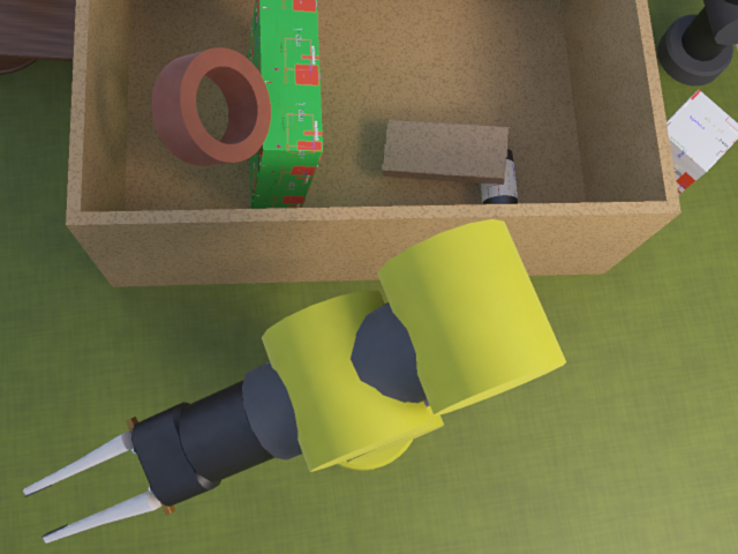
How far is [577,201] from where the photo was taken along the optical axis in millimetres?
1093

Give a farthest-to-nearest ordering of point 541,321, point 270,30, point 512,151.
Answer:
point 512,151, point 270,30, point 541,321

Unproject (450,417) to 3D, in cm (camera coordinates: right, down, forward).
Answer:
(9.5, 16.4, 100.6)

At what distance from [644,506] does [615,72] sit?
1.651ft

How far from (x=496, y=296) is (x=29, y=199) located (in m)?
0.689

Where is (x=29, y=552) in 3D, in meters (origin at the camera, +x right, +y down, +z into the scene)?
(-0.366, 0.297, 0.926)

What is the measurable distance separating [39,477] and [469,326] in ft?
2.002

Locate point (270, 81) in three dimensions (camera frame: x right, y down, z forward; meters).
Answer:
(-0.103, -0.205, 0.900)

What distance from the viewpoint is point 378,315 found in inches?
24.18

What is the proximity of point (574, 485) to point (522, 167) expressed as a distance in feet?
1.303

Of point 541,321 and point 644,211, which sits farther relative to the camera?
point 644,211

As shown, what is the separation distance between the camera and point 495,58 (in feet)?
3.739

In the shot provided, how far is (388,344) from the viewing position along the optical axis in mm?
596

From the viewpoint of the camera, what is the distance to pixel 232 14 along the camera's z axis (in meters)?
1.123

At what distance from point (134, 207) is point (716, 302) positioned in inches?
28.74

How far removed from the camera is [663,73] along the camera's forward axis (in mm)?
1160

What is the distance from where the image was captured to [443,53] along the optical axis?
1.135 m

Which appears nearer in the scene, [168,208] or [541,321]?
[541,321]

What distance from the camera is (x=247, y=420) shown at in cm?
64.6

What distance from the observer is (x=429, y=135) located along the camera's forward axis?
1045mm

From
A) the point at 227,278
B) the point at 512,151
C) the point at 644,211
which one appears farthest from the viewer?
the point at 512,151

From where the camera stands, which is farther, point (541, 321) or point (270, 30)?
point (270, 30)

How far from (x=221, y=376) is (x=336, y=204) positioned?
9.91 inches
